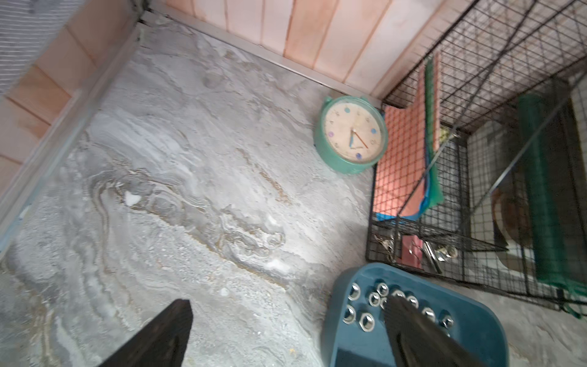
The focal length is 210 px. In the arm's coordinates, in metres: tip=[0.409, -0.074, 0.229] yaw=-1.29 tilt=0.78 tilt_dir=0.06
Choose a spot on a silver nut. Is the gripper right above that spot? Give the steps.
Silver nut: at (367, 320)
Where the gripper would land: (258, 268)
Gap right in the image ≈ 0.164 m
Gap up in the image ≈ -0.070 m
Image right, in the arm's axes = (cos(yaw), sin(yaw)) = (cos(-1.29), sin(-1.29)) = (0.277, -0.961)
Image up, in the arm's axes = (-sin(yaw), cos(yaw)) = (0.961, 0.277)
Move = gap right × image right + gap up × image up = 0.164 × (0.277, -0.961) + (-0.070) × (0.961, 0.277) = (-0.022, -0.177) m
Target = tip + move = (0.409, -0.074) + (-0.022, -0.177) = (0.387, -0.251) m
Distance to move = √((-0.022)² + (-0.177)²) = 0.178 m
Lined up (within 0.02 m)? 0.178 ≥ 0.02, so no
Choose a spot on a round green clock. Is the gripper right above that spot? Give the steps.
Round green clock: at (351, 131)
Where the gripper would land: (258, 268)
Gap right in the image ≈ 0.148 m
Gap up in the image ≈ 0.204 m
Image right, in the arm's axes = (cos(yaw), sin(yaw)) = (cos(-1.29), sin(-1.29)) = (0.277, -0.961)
Image up, in the arm's axes = (-sin(yaw), cos(yaw)) = (0.961, 0.277)
Move = gap right × image right + gap up × image up = 0.148 × (0.277, -0.961) + 0.204 × (0.961, 0.277) = (0.237, -0.086) m
Target = tip + move = (0.409, -0.074) + (0.237, -0.086) = (0.646, -0.160) m
Distance to move = √(0.237² + (-0.086)²) = 0.252 m
Lined up (within 0.02 m)? 0.252 ≥ 0.02, so no
